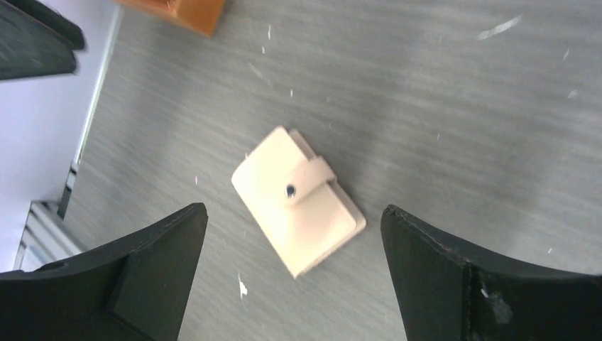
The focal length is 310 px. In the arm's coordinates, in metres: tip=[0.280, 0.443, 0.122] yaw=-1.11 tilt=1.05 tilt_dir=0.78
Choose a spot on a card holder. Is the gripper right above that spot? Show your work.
Card holder: pixel (308, 216)
Spot straight below the gripper: (353, 208)
Gap right in the picture: about -0.031 m
Gap up in the picture: about -0.007 m
Picture right, in the arm's axes = (cos(yaw), sin(yaw)) = (cos(-1.11), sin(-1.11)) = (0.445, -0.896)
Picture up, in the arm's axes = (-sin(yaw), cos(yaw)) = (0.896, 0.445)
Move = gap right * picture right + gap up * picture up = -0.031 * (0.445, -0.896) + (-0.007) * (0.896, 0.445) = (-0.020, 0.025) m
Target = tip + move = (0.280, 0.443) + (-0.020, 0.025) = (0.260, 0.468) m
Distance to move = sqrt((-0.020)^2 + 0.025^2) = 0.032 m
Lined up (within 0.02 m)? 0.032 >= 0.02, so no
